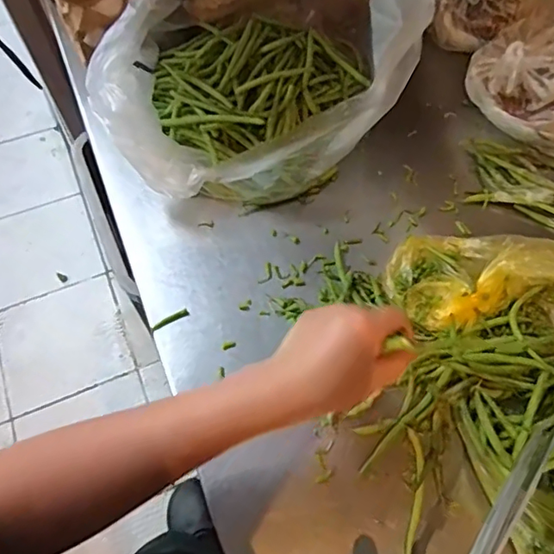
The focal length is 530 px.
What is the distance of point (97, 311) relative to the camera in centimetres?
146.7

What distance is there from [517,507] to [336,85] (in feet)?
1.463

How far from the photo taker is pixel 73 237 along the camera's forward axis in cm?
157.9

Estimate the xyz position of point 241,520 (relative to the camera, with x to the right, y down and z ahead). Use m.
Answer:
(-0.026, 0.185, 0.414)

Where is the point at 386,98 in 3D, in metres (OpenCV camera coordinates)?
(0.104, -0.169, 0.498)

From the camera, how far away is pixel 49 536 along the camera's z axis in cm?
32.1

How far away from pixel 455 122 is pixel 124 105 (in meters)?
0.375

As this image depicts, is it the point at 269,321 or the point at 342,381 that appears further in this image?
the point at 269,321

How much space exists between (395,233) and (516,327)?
0.148 meters

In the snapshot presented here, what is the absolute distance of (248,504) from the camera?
42.1 centimetres

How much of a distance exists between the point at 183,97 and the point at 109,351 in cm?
99.8

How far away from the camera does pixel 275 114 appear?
1.786 feet

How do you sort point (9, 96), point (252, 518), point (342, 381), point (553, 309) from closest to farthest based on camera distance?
point (342, 381)
point (252, 518)
point (553, 309)
point (9, 96)

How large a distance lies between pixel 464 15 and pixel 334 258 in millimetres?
344

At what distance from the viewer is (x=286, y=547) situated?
40.4 centimetres

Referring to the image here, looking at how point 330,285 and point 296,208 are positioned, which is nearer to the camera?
point 330,285

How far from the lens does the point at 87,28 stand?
58.8cm

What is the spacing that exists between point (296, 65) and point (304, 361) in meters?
0.352

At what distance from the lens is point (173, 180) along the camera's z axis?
51.1cm

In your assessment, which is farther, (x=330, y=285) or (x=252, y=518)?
(x=330, y=285)

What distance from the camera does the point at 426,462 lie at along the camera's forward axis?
0.424 m

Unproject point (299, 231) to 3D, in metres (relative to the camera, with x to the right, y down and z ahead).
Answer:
(0.024, -0.047, 0.545)

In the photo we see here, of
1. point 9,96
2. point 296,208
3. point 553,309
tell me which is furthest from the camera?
point 9,96
